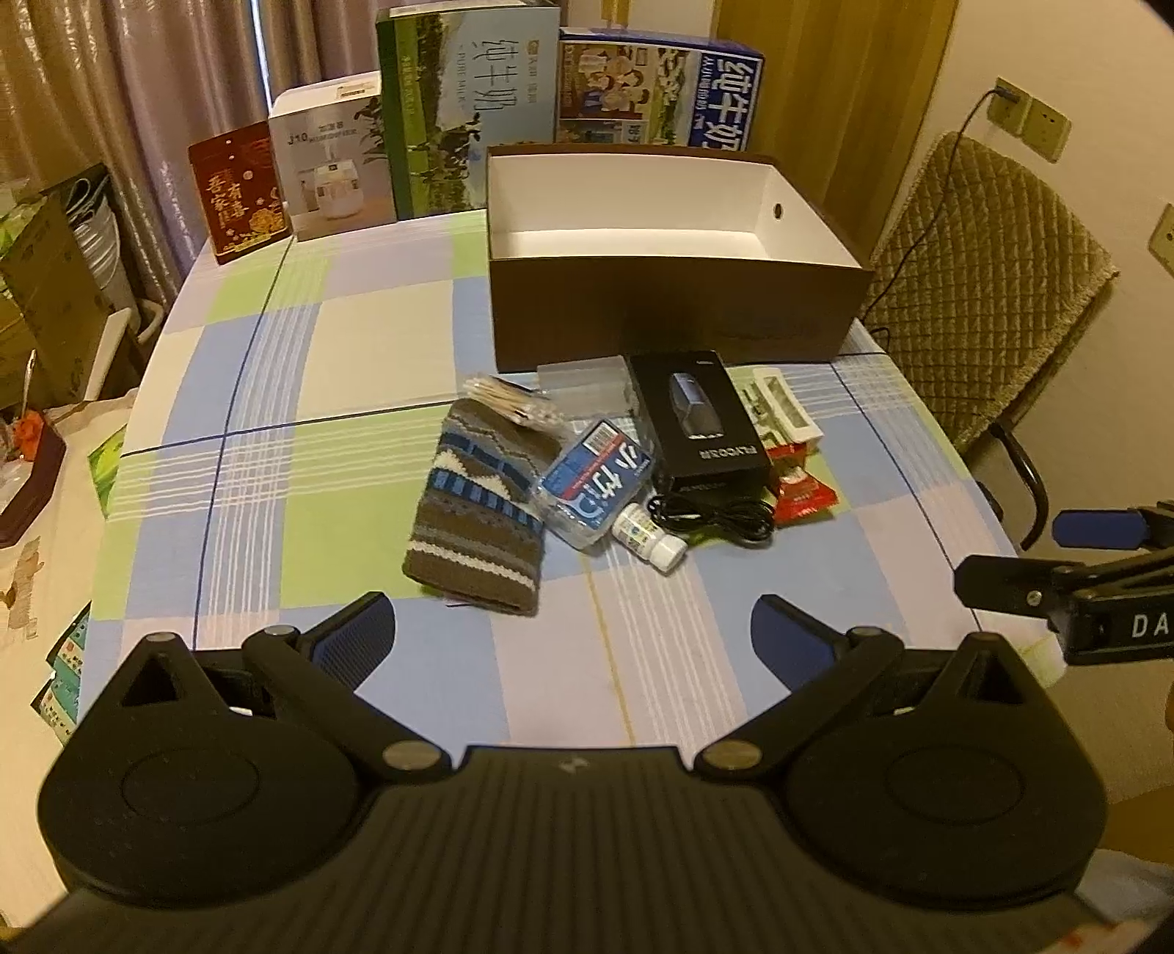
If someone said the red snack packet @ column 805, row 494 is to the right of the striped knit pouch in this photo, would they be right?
yes
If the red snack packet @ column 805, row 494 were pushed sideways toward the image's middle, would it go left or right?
left
